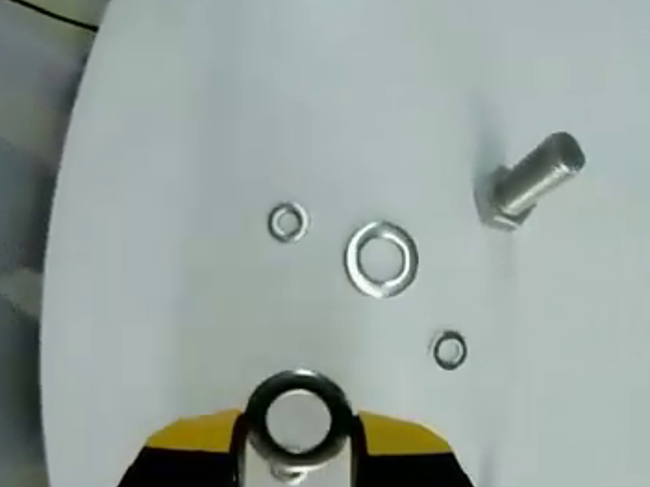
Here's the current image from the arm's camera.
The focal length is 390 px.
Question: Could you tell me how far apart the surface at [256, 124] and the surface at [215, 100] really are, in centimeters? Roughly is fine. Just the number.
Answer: 3

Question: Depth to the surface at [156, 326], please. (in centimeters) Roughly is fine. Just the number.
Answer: 17

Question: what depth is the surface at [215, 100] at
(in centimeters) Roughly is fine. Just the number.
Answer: 20

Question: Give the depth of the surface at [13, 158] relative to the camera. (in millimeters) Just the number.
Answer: 177

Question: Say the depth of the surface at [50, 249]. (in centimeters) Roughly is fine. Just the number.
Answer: 18

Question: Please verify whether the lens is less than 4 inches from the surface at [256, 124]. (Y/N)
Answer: N

